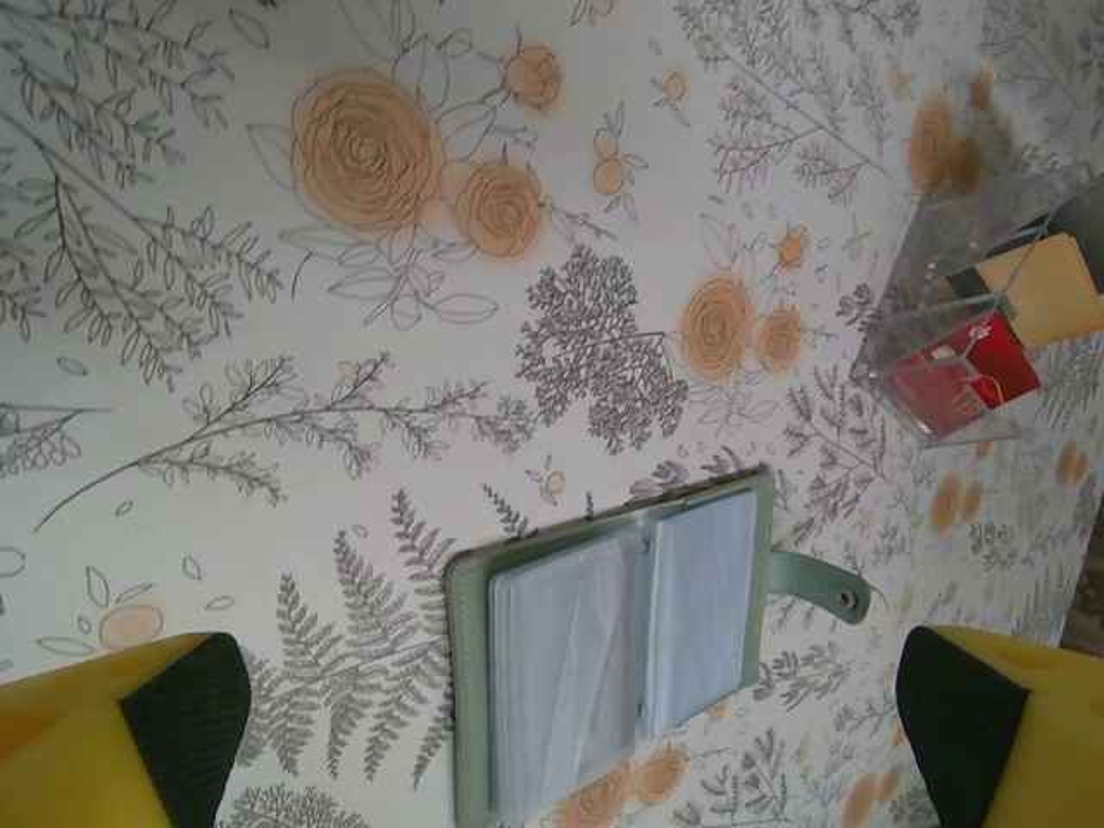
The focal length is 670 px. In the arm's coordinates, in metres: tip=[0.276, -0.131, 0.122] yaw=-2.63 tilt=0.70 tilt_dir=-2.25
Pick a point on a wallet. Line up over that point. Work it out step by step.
Wallet: at (620, 637)
Going straight down, the gripper lands at: (315, 478)
Gap right in the picture ≈ 0.101 m
Gap up in the picture ≈ -0.080 m
Picture right, in the arm's axes = (cos(yaw), sin(yaw)) = (cos(-2.63), sin(-2.63)) = (-0.872, -0.490)
Picture up, in the arm's axes = (-sin(yaw), cos(yaw)) = (0.490, -0.872)
Move = gap right × picture right + gap up × picture up = 0.101 × (-0.872, -0.490) + (-0.080) × (0.490, -0.872) = (-0.127, 0.020) m
New position = tip + move = (0.276, -0.131) + (-0.127, 0.020) = (0.149, -0.111) m
Distance to move = √((-0.127)² + 0.020²) = 0.129 m
Lined up before the move (within 0.02 m)? 0.129 ≥ 0.02, so no
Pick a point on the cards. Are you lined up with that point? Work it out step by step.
Cards: at (1044, 283)
Going straight down, the gripper lands at: (315, 478)
Gap right in the picture ≈ 0.327 m
Gap up in the picture ≈ 0.043 m
Picture right, in the arm's axes = (cos(yaw), sin(yaw)) = (cos(-2.63), sin(-2.63)) = (-0.872, -0.490)
Picture up, in the arm's axes = (-sin(yaw), cos(yaw)) = (0.490, -0.872)
Move = gap right × picture right + gap up × picture up = 0.327 × (-0.872, -0.490) + 0.043 × (0.490, -0.872) = (-0.264, -0.198) m
New position = tip + move = (0.276, -0.131) + (-0.264, -0.198) = (0.012, -0.329) m
Distance to move = √((-0.264)² + (-0.198)²) = 0.330 m
Lined up (within 0.02 m)? 0.330 ≥ 0.02, so no
